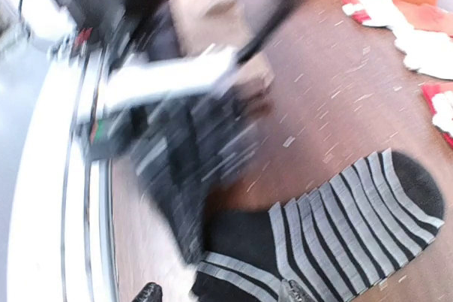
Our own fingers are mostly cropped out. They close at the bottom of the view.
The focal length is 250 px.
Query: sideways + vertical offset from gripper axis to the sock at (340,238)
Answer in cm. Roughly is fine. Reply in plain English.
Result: To center the sock at (340,238) on the tool axis, the gripper moves 8 centimetres to the right and 2 centimetres down.
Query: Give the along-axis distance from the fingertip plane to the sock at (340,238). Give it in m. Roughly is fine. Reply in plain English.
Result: Only counting the approach direction, the sock at (340,238) is forward of the fingertip plane by 0.05 metres.
